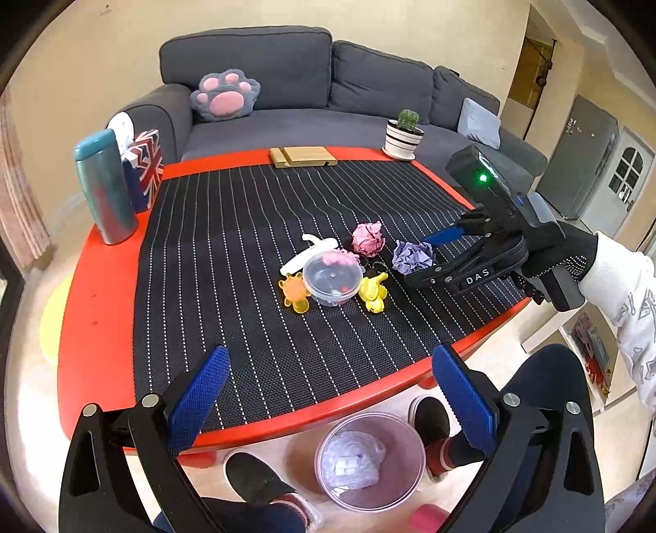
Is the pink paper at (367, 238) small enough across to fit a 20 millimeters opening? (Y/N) N
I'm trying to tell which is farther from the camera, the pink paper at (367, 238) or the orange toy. the pink paper
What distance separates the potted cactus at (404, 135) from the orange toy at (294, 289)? 488 millimeters
